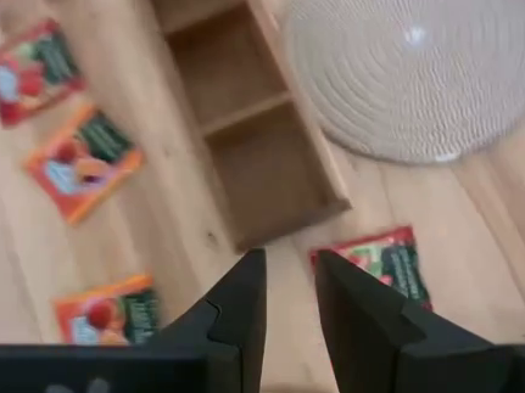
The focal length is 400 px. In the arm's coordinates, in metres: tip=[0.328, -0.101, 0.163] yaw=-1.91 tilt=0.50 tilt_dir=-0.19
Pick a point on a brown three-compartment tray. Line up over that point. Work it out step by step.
Brown three-compartment tray: pixel (229, 119)
Where the gripper would land: (287, 254)
Error right in the picture ≈ -0.037 m
Error up in the picture ≈ 0.087 m
Picture right, in the arm's axes = (cos(yaw), sin(yaw)) = (cos(-1.91), sin(-1.91)) = (-0.333, -0.943)
Picture up, in the arm's axes = (-sin(yaw), cos(yaw)) = (0.943, -0.333)
Move = error right * picture right + error up * picture up = -0.037 * (-0.333, -0.943) + 0.087 * (0.943, -0.333) = (0.094, 0.006) m
Target = tip + move = (0.328, -0.101) + (0.094, 0.006) = (0.422, -0.095) m
Length of the move = sqrt(0.094^2 + 0.006^2) = 0.094 m
Lined up already (within 0.02 m)? 0.094 >= 0.02, so no
